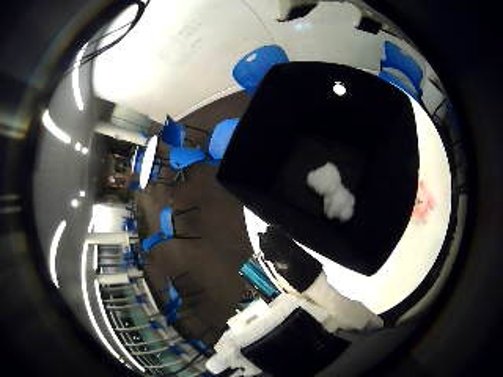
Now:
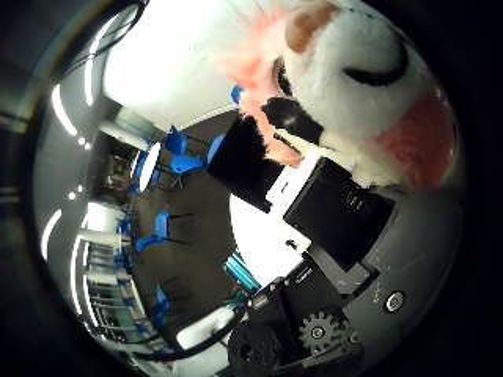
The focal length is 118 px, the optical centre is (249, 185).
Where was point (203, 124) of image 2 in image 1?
[202, 111]
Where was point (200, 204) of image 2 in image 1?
[205, 197]
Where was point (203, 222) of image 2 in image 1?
[210, 215]
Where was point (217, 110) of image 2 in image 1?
[217, 95]
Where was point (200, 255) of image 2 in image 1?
[209, 249]
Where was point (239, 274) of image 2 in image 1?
[257, 280]
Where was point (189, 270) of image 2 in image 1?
[199, 265]
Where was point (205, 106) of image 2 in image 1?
[202, 92]
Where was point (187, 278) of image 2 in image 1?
[198, 273]
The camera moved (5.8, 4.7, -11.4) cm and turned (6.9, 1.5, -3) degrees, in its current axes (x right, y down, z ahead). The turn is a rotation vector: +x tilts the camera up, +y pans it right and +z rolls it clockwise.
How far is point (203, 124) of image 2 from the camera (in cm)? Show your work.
In image 1: (202, 111)
Lens distortion: too large to triangulate
Depth by eye ≈ 282.8 cm
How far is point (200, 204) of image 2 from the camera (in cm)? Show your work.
In image 1: (205, 197)
Lens distortion: small
Corrected for the turn = (205, 197) rotated by (-6.9, -1.5, 3) degrees = (200, 209)
Parallax in y = 209 − 204 = 5 px, too small to triangulate
Depth by eye ≈ 190.0 cm
